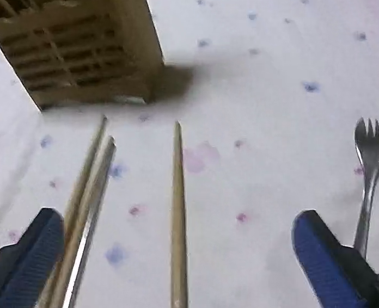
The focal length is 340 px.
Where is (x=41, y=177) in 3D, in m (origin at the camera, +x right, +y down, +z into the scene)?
(-0.129, 0.023, 0.273)

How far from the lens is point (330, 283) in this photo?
84 mm

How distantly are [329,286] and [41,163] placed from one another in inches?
10.51

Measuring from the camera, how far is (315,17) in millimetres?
338

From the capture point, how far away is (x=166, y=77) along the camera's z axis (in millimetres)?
328

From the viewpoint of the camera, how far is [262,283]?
0.570 feet

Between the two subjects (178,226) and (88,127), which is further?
(88,127)

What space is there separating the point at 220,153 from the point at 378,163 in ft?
0.372

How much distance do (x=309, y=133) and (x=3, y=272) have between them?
0.215 m

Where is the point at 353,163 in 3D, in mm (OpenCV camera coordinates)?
(110, 9, 207)

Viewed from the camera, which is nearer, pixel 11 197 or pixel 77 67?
pixel 11 197

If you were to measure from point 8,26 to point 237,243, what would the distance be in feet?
0.895

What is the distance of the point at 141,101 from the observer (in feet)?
1.020

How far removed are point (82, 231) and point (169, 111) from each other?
0.418 feet

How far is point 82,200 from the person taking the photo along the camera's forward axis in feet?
0.807

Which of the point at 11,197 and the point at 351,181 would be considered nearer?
the point at 351,181

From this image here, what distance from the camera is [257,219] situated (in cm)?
20.2

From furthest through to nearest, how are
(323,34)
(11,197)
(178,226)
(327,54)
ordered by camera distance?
(323,34) > (327,54) > (11,197) > (178,226)

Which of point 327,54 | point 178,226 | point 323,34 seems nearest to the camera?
point 178,226

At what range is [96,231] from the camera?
22.4 cm

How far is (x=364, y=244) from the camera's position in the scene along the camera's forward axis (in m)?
0.170

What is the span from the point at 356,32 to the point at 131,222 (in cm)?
28.2

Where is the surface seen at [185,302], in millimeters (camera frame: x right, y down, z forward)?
(-1, 84, 177)
